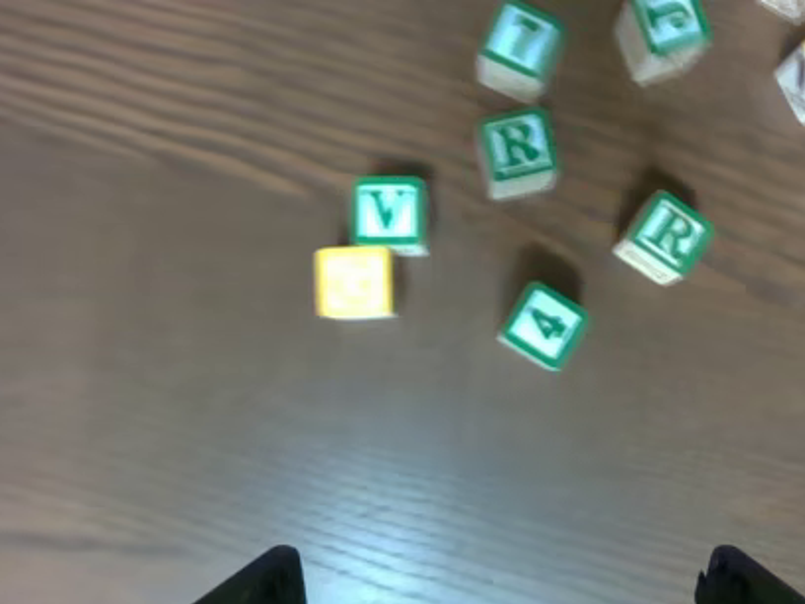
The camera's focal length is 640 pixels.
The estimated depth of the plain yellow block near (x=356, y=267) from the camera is 11.1 in.
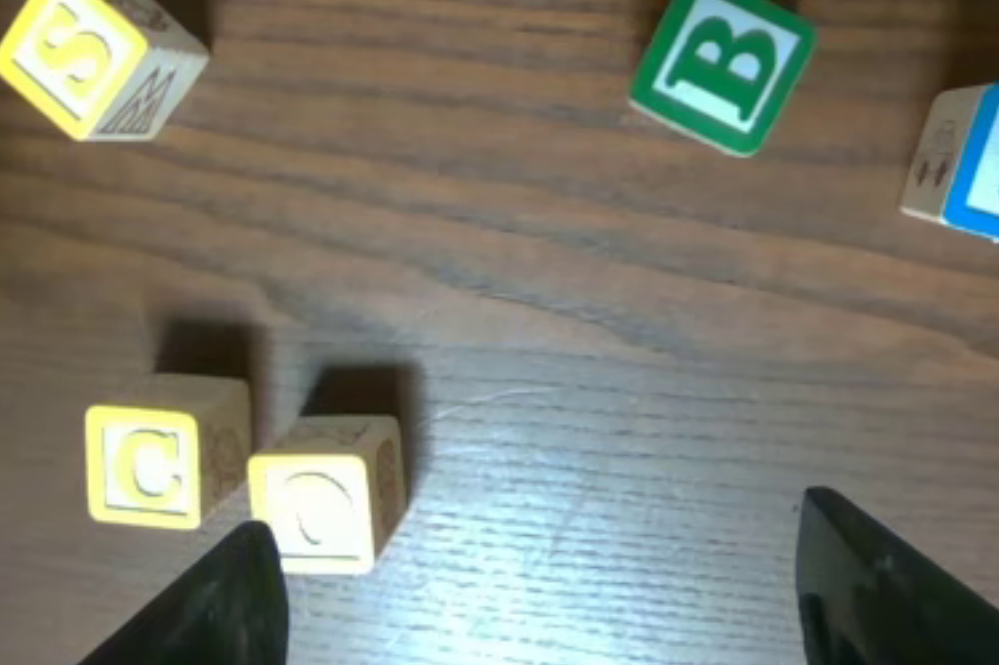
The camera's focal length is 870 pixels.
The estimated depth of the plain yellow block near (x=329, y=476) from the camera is 8.0 in.
